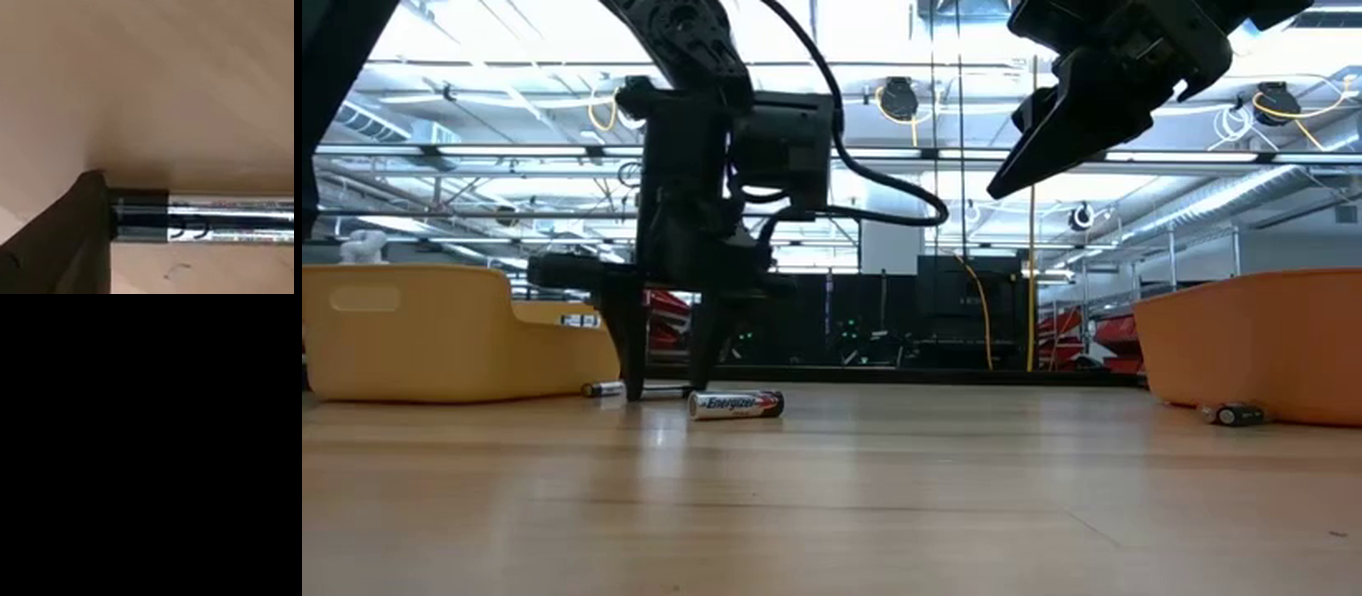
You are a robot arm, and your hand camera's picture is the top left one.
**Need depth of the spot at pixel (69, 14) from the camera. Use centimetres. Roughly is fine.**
8 cm.

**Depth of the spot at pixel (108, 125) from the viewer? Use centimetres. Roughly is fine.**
9 cm.

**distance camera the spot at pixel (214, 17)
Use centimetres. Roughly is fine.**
8 cm.

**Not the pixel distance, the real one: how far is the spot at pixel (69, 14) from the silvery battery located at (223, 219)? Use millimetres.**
45 mm.

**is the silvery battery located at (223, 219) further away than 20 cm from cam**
Nope.

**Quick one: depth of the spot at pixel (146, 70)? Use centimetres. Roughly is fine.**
9 cm.

